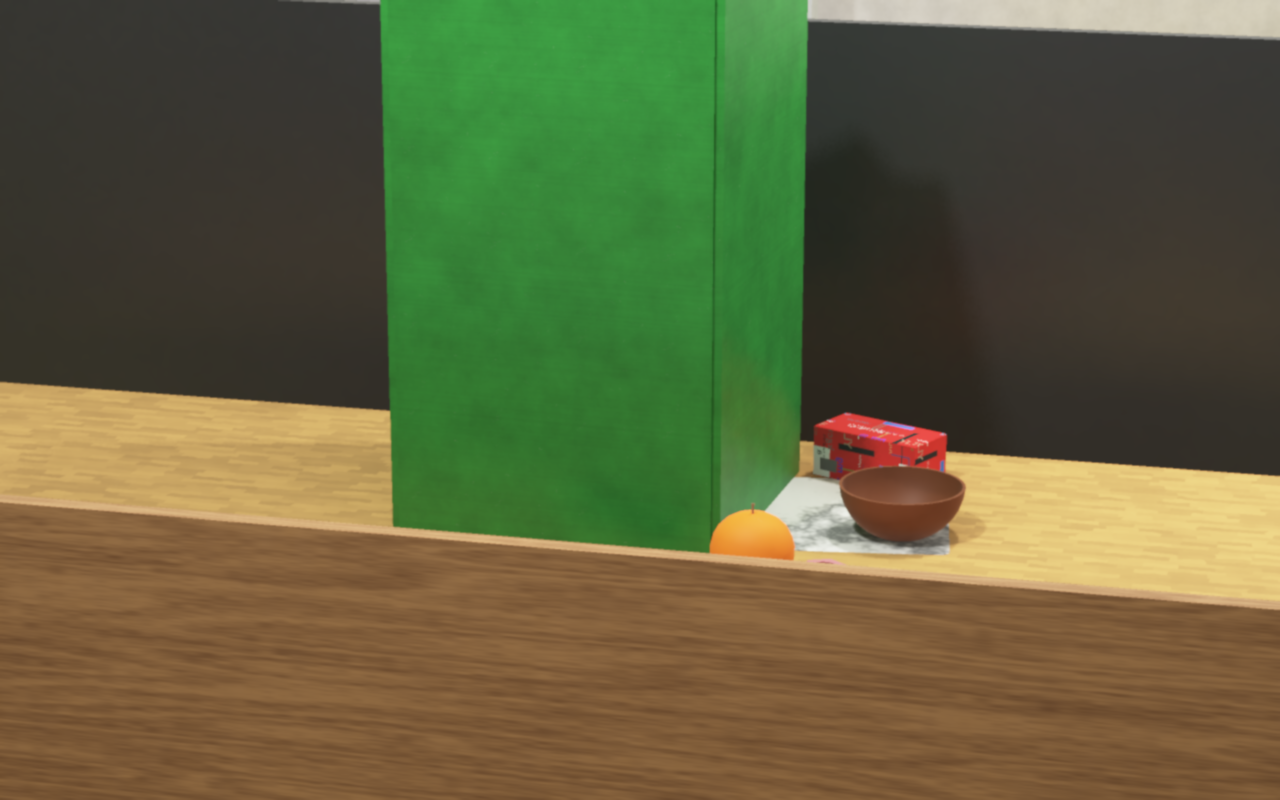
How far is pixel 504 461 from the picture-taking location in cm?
284.9

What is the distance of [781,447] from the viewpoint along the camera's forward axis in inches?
118.47

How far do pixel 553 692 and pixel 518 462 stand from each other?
1.366 ft

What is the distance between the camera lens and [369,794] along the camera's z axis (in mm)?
2547

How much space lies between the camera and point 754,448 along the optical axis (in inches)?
114.25

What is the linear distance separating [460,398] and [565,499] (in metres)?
0.144

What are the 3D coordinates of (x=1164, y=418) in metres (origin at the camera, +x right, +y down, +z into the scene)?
(0.608, 0.021, 3.349)

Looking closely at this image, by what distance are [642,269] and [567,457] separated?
0.210 meters

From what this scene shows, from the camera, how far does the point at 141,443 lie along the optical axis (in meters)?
3.188

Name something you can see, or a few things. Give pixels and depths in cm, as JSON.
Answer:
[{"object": "bowl", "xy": [902, 500], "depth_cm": 294.1}]

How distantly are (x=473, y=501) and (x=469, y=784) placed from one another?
1.385 feet

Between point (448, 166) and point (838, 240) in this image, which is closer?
point (448, 166)

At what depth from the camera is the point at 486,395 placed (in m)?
2.835

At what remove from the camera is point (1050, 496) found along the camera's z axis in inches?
118.64

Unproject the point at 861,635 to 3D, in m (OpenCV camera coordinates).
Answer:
(0.184, 0.195, 2.393)

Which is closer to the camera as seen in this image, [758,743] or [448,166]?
[758,743]

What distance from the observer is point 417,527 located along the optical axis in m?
2.898

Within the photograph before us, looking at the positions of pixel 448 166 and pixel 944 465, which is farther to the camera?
pixel 944 465
